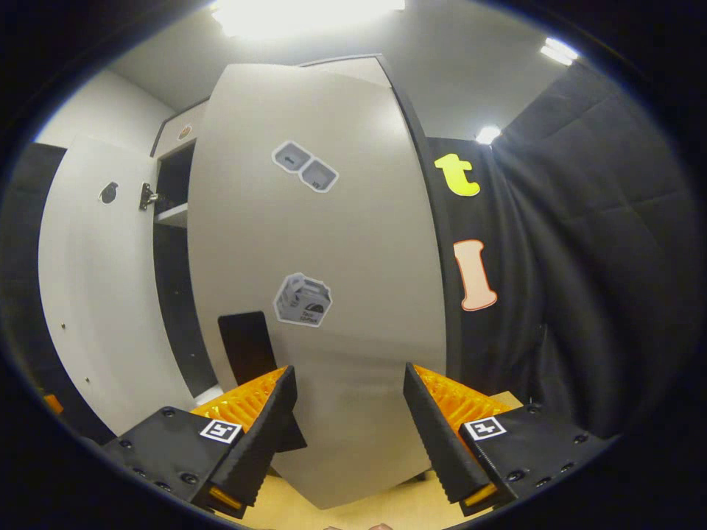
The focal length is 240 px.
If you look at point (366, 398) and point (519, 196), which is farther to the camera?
point (519, 196)

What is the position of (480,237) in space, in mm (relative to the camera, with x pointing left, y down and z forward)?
(-564, -141, 926)

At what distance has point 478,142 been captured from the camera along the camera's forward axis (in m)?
1.102

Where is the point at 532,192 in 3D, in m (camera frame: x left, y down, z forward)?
(-0.798, -0.371, 0.768)

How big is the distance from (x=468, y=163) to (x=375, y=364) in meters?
1.249

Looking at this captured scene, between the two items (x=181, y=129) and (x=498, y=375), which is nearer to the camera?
(x=181, y=129)

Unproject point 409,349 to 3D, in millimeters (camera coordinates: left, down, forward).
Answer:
(-65, 109, 247)

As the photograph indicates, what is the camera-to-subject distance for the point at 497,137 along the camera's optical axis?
0.937 m

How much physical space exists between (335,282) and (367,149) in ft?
0.615

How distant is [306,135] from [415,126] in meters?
0.151

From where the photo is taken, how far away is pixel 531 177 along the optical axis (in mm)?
751

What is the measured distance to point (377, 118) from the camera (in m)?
0.262

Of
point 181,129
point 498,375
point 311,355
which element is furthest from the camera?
point 498,375

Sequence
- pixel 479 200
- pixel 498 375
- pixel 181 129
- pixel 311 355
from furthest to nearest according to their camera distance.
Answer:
pixel 479 200 → pixel 498 375 → pixel 181 129 → pixel 311 355

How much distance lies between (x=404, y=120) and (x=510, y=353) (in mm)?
1033

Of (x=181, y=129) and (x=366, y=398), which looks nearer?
(x=366, y=398)

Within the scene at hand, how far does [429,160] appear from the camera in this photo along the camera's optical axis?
26.5 centimetres

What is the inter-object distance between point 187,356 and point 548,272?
4.009 ft

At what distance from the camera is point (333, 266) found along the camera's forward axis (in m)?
0.243

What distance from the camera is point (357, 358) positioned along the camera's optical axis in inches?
9.41

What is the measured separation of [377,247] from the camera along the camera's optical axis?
250mm

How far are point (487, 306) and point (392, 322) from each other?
0.794 m

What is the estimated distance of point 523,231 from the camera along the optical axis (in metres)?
0.881
